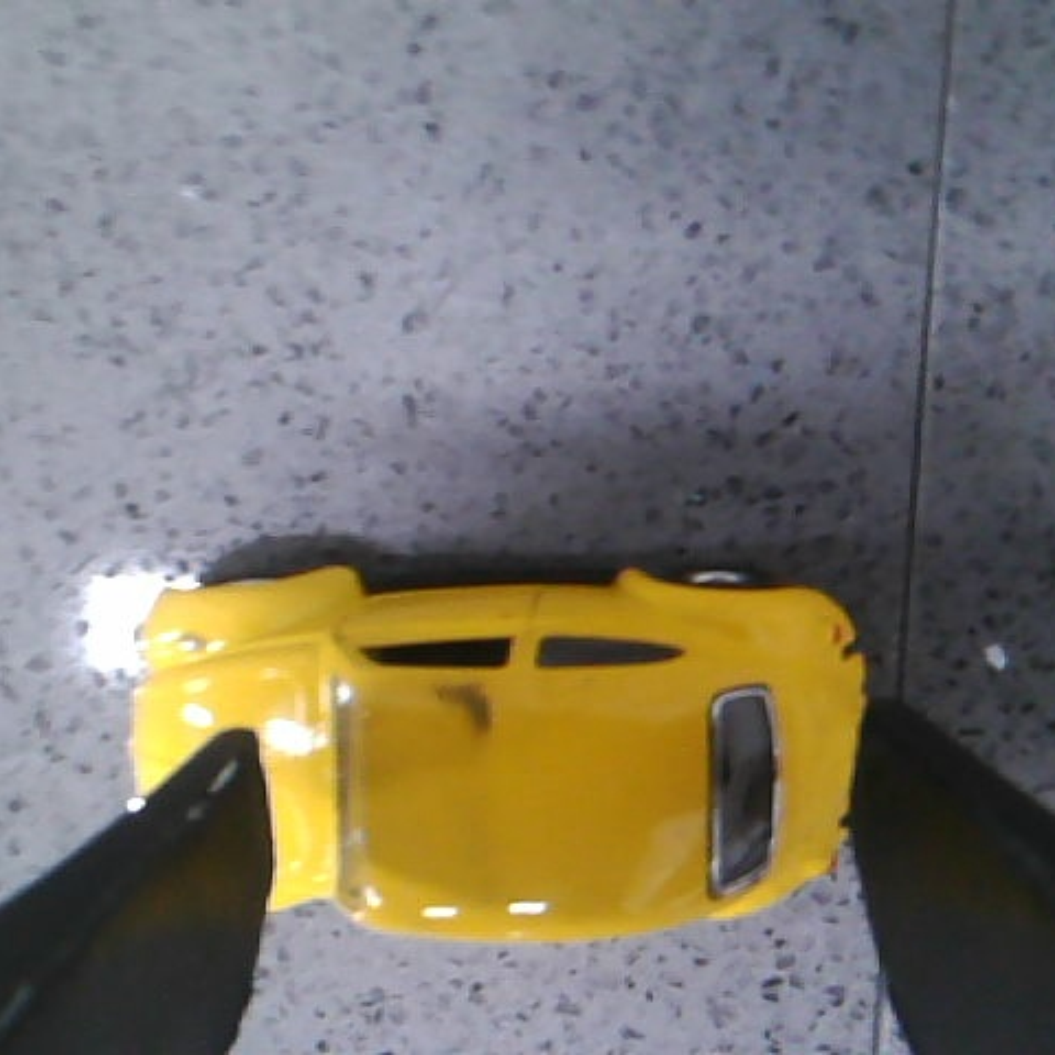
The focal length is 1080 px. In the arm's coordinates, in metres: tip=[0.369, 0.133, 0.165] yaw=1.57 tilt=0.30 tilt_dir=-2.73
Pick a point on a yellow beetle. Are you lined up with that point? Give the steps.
Yellow beetle: pixel (546, 763)
Where the gripper would land: (592, 755)
Gap right in the picture ≈ -0.006 m
Gap up in the picture ≈ -0.001 m
Picture right, in the arm's axes = (cos(yaw), sin(yaw)) = (cos(1.57), sin(1.57)) = (0.001, 1.000)
Picture up, in the arm's axes = (-sin(yaw), cos(yaw)) = (-1.000, 0.001)
Move = gap right × picture right + gap up × picture up = -0.006 × (0.001, 1.000) + (-0.001) × (-1.000, 0.001) = (0.001, -0.006) m
New position = tip + move = (0.369, 0.133) + (0.001, -0.006) = (0.370, 0.127) m
Distance to move = √(0.001² + (-0.006)²) = 0.006 m
Lined up (within 0.02 m)? 0.006 < 0.02, so yes
